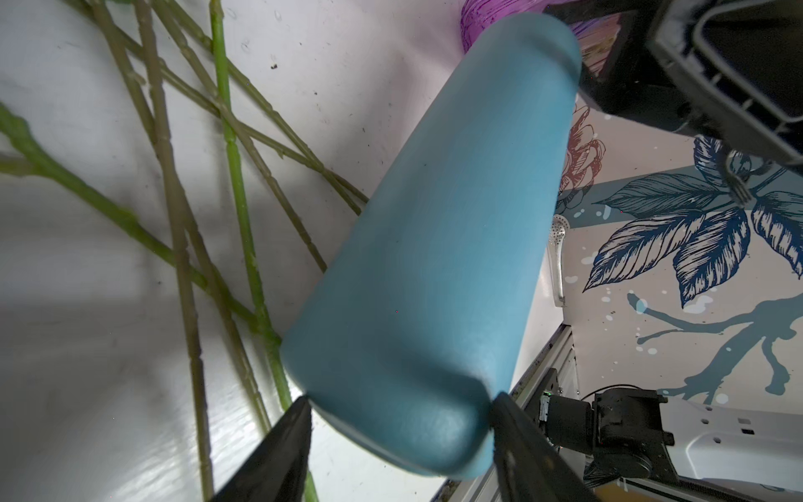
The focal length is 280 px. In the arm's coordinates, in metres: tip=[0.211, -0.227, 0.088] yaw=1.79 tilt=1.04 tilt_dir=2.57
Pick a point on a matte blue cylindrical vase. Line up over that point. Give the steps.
Matte blue cylindrical vase: pixel (400, 347)
Going straight down, the gripper lands at: (397, 408)
Offset right in the image: about -0.007 m
Offset up in the image: about 0.020 m
Image right, in the arm's axes = (cos(yaw), sin(yaw)) = (cos(1.79), sin(1.79)) = (-0.217, 0.976)
Image up, in the arm's axes = (-sin(yaw), cos(yaw)) = (-0.976, -0.217)
Move = offset right * image right + offset up * image up = -0.007 * (-0.217, 0.976) + 0.020 * (-0.976, -0.217) = (-0.018, -0.011) m
Goal = tip + move = (0.211, -0.227) + (-0.018, -0.011) = (0.193, -0.238) m
Distance to move = sqrt((-0.018)^2 + (-0.011)^2) = 0.021 m
Already lined up (within 0.02 m)? 0.021 >= 0.02, so no
